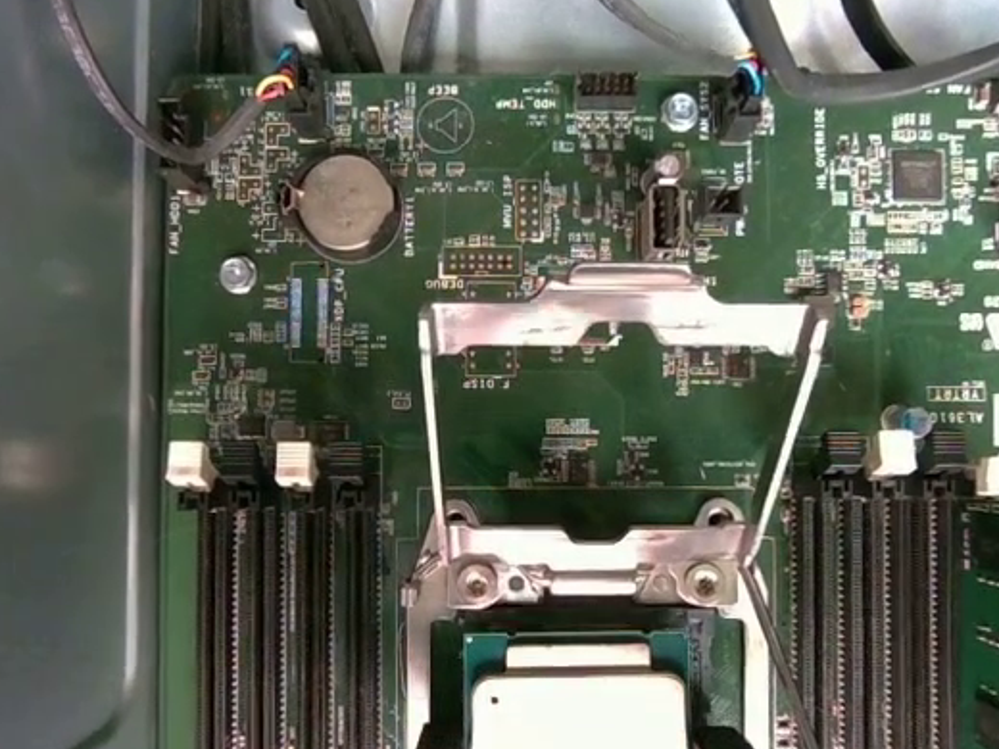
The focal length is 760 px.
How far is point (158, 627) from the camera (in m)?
0.16
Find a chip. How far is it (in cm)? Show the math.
Pixel: (917, 169)
Edges: (890, 176), (944, 176)
Apparent size = 944 - 890 = 54 px
Real size ~ 1.2 cm
Depth = focal length * real size / apparent size = 760 * 1.2 / 54 = 16.9 cm
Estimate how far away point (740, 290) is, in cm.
16.3
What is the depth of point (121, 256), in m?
0.15
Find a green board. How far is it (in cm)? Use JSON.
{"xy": [606, 434], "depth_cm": 16.2}
